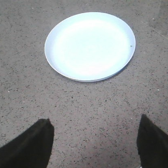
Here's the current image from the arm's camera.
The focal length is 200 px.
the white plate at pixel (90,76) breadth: 18.3 cm
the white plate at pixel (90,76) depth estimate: 37.4 cm
